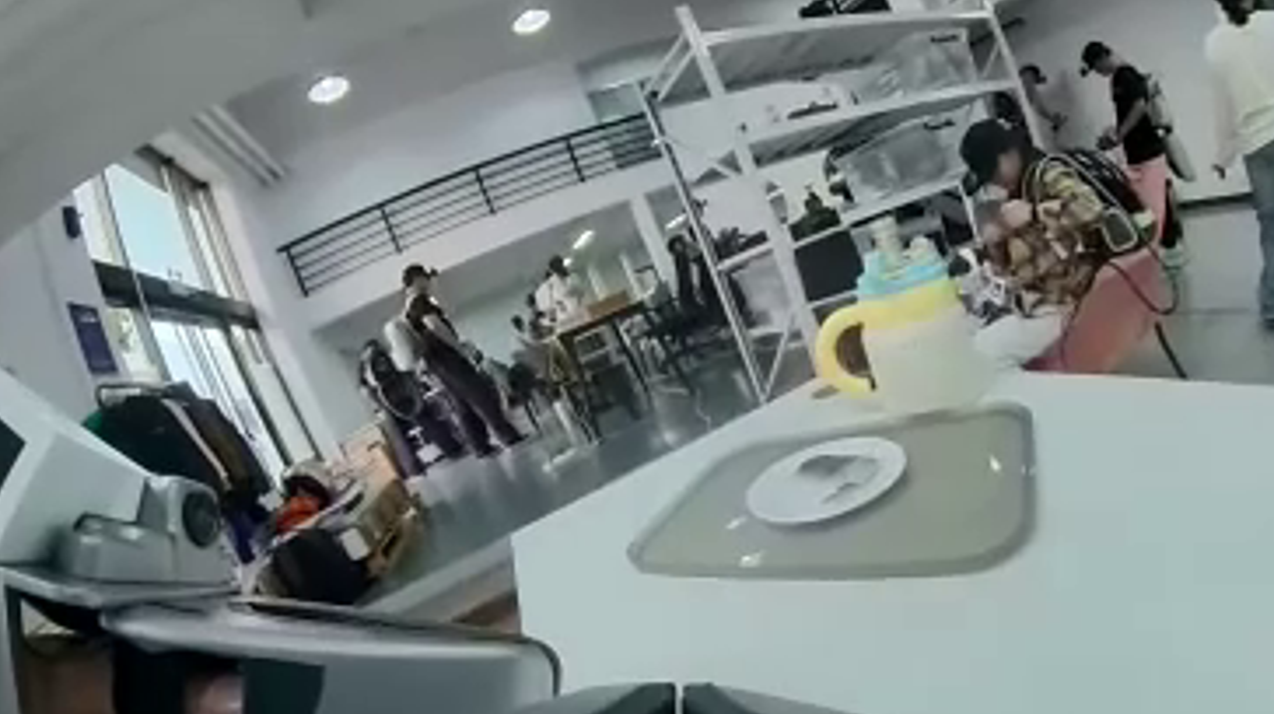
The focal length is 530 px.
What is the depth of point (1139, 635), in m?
0.200
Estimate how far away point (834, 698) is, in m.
0.258
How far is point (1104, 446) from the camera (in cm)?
34.5
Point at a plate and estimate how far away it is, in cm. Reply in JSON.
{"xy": [827, 481], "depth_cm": 47.8}
